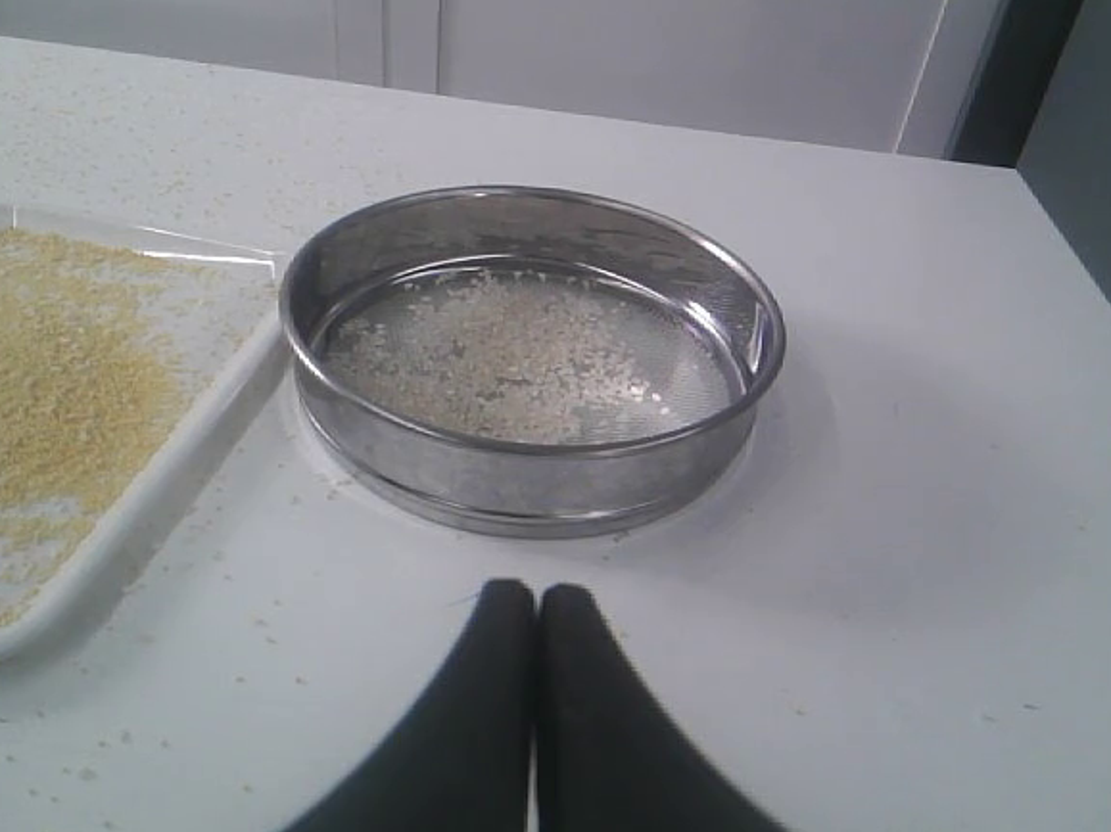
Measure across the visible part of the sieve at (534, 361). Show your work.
Real span ≈ 18.1 cm
Edge pixels: (296, 361), (780, 361)
Span in the image = 780 - 296 = 484 px
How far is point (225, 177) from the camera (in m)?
0.57
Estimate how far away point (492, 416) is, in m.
0.40
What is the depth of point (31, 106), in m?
0.64
